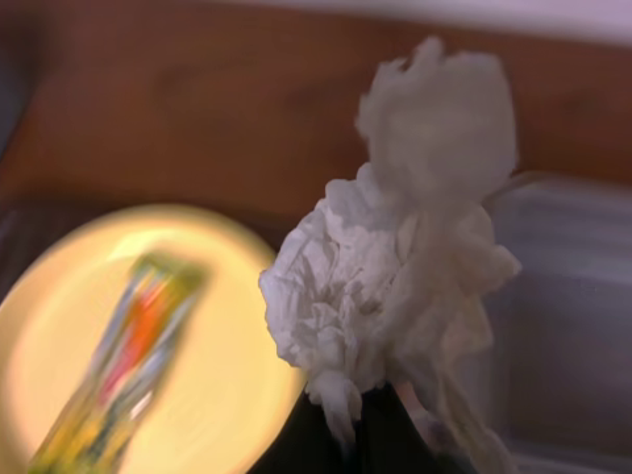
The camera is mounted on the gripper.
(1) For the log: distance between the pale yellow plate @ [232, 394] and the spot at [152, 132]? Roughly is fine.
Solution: About 8 inches.
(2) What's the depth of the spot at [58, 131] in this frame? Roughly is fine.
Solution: Maybe 13 inches.
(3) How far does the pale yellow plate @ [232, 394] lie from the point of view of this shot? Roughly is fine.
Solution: The depth is 10 inches.
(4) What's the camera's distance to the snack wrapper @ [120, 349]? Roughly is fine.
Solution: Around 10 inches.
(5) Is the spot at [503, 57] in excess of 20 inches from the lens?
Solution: no
